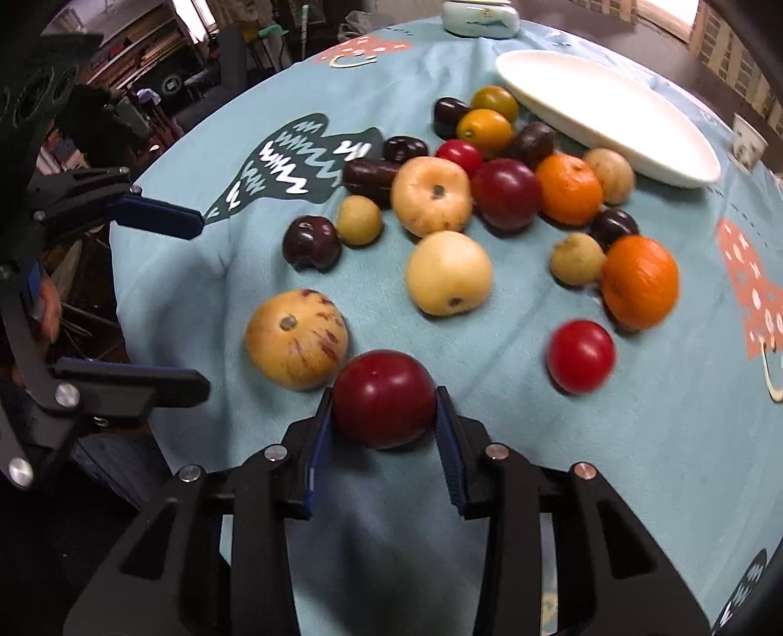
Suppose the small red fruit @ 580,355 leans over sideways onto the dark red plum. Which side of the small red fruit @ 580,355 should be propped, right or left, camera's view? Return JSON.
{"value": "left"}

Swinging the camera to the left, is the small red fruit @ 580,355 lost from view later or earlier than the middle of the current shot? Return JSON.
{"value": "earlier"}

